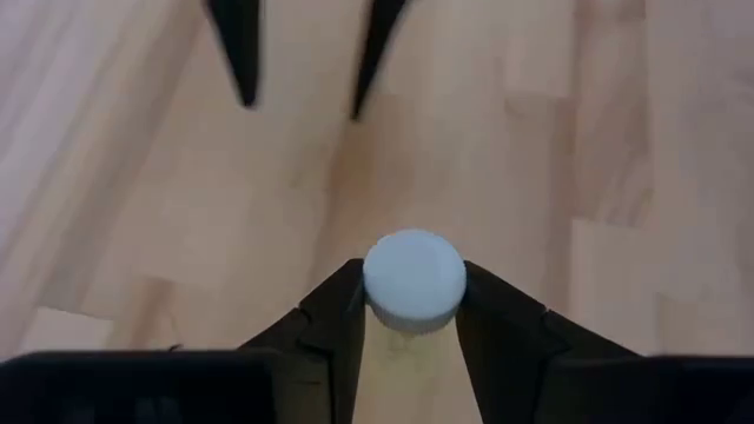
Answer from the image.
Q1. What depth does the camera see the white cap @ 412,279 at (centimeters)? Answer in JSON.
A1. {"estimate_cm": 9.5}

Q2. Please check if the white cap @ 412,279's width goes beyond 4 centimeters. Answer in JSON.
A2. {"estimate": false}

